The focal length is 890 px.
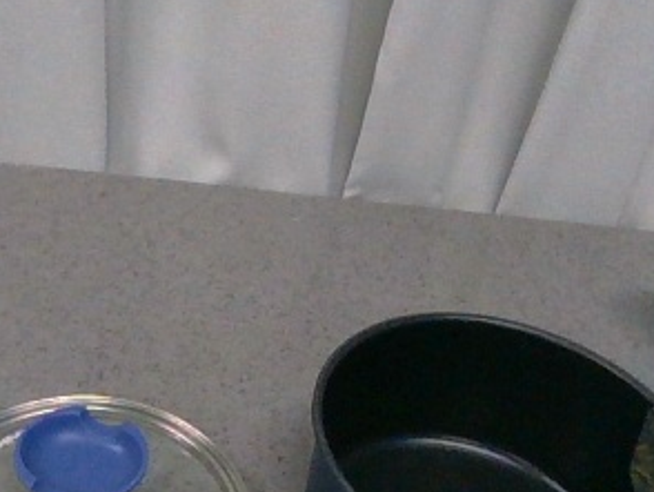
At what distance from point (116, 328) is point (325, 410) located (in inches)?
7.43

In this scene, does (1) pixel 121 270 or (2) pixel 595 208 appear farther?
(2) pixel 595 208

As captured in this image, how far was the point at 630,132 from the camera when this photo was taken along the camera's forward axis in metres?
0.717

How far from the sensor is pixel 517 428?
0.485 meters

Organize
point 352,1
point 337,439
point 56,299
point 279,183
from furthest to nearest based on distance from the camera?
point 279,183 → point 352,1 → point 56,299 → point 337,439

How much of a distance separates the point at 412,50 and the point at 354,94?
60mm

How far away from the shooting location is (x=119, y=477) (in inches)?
15.05

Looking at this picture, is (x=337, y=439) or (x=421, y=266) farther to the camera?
(x=421, y=266)

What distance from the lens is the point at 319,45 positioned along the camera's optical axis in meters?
0.665

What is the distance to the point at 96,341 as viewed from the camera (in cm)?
53.6

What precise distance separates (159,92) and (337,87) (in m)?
0.139

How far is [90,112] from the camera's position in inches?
27.24

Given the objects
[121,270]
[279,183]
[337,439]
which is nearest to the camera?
[337,439]

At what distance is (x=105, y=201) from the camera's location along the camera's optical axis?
2.233 ft

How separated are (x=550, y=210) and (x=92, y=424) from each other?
47.3cm

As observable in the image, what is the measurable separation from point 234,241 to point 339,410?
0.247m

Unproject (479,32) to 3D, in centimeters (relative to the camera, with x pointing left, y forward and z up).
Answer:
(-10.8, 67.9, 15.5)

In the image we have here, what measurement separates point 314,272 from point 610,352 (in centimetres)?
20.2

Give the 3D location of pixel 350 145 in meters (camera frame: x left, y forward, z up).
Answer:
(-0.017, 0.722, 0.079)

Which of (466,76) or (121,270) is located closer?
(121,270)

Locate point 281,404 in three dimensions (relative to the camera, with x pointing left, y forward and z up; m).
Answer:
(0.027, 0.518, -0.092)

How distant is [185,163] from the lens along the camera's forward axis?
72.7 cm

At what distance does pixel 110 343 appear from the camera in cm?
53.7
